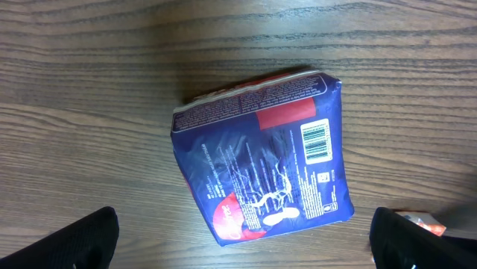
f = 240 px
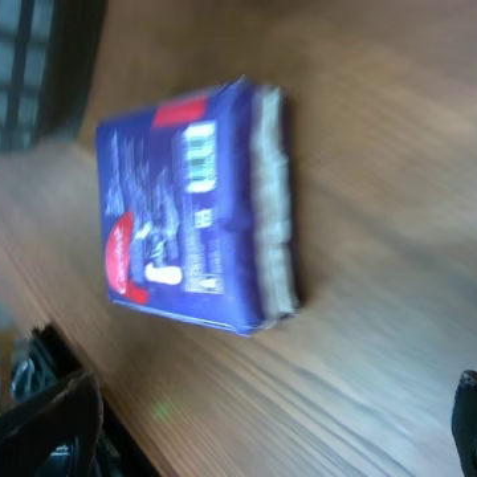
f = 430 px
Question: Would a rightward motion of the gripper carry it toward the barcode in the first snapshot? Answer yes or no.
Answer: yes

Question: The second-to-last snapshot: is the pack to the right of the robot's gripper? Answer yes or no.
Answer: yes

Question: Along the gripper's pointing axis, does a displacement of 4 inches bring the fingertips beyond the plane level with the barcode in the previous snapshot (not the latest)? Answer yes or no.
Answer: yes

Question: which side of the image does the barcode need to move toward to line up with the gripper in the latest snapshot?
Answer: right

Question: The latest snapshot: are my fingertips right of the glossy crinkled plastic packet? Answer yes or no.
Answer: yes

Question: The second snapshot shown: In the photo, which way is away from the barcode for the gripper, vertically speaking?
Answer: down

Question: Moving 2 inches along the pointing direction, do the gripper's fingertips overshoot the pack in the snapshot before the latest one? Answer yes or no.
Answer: no

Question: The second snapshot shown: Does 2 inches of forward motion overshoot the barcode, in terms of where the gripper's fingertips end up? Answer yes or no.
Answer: no

